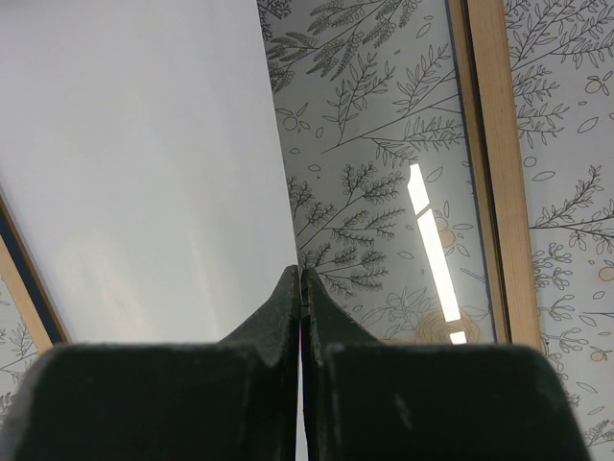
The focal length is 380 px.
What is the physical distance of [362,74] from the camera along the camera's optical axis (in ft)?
0.675

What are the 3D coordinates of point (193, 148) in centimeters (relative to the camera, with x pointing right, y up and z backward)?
(-6.7, 5.0, -22.4)

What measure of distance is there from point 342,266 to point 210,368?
8.21 inches

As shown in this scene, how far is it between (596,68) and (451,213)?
10.0 centimetres

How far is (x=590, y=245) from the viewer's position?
0.696 ft

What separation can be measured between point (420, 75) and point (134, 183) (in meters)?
0.184

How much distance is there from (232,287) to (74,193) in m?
0.126

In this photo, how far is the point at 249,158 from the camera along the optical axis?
0.216 metres

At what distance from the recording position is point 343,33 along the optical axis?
0.661 feet

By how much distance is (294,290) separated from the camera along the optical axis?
0.382 feet

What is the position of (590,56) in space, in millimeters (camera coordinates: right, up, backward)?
(143, 88, -187)

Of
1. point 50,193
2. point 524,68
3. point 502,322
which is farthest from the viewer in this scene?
point 50,193

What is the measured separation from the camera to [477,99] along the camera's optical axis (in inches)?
7.62

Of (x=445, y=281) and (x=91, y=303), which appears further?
(x=91, y=303)

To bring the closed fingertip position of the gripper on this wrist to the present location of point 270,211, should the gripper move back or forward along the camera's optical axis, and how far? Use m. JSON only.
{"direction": "forward", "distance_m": 0.073}

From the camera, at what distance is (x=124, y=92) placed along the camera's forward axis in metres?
0.224

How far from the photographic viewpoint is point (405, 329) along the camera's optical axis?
244 mm

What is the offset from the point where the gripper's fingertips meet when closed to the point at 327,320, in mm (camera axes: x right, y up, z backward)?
(8, -4, 57)

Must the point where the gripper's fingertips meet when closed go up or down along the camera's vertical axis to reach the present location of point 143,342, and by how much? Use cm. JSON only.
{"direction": "down", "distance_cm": 6.5}

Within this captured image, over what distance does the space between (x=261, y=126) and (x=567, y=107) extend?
0.532ft

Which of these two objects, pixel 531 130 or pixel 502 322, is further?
pixel 502 322

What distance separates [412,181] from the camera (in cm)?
21.7

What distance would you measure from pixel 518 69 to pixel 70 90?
260 millimetres

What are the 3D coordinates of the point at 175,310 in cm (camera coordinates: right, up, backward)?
(-9.2, -5.6, -26.6)

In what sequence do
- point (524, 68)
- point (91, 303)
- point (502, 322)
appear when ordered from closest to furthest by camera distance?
point (524, 68) < point (502, 322) < point (91, 303)

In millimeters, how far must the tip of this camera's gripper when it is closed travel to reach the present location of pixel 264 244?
86
